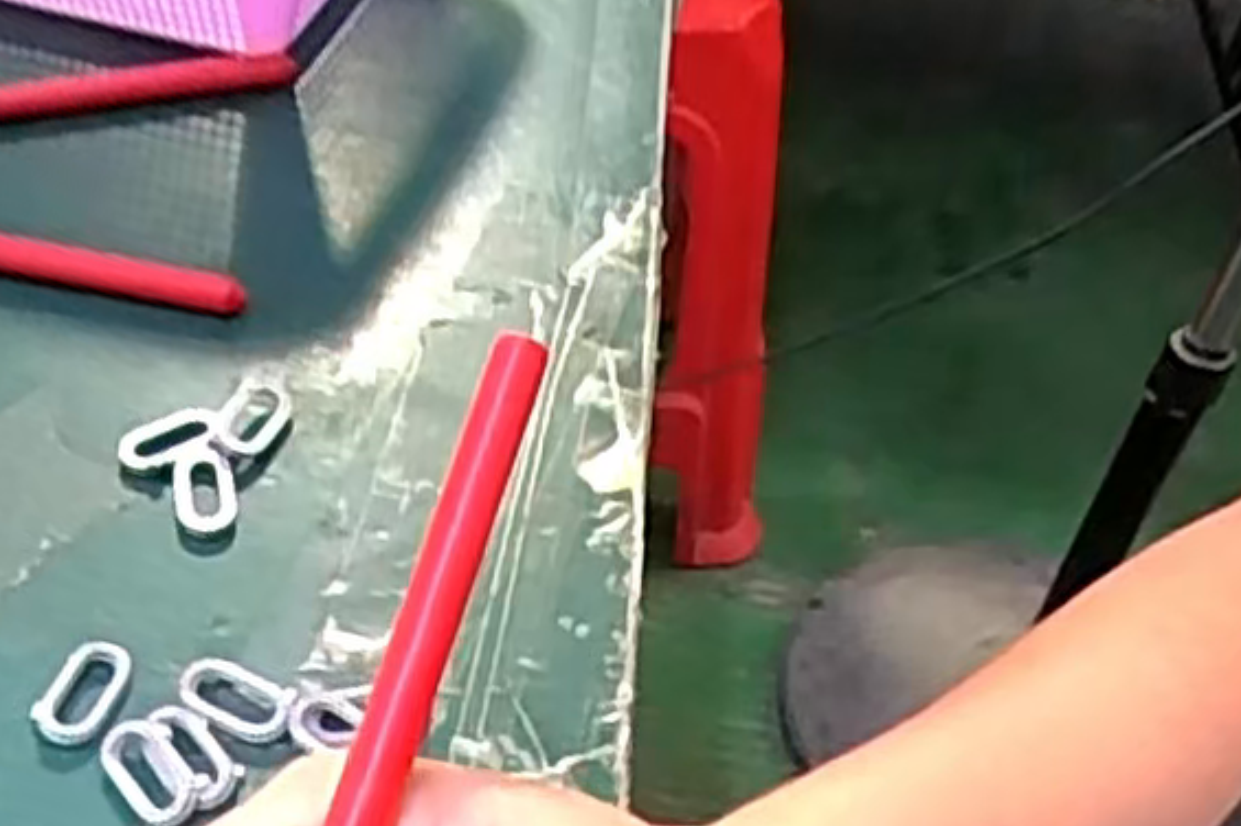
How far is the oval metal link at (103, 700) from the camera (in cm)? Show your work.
Opposite edges: (120, 645), (48, 744)
Physical size ≈ 2.4 cm
Apparent size = √((120 - 48)² + (744 - 645)²) = 122 px
Focal length ≈ 1550 px
Depth = focal length × physical size / apparent size = 1550 × 2.4 / 122 = 30.5 cm
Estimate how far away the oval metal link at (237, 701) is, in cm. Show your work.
Opposite edges: (180, 677), (288, 726)
Physical size ≈ 2.4 cm
Apparent size = √((288 - 180)² + (726 - 677)²) = 119 px
Depth = focal length × physical size / apparent size = 1550 × 2.4 / 119 = 31.3 cm
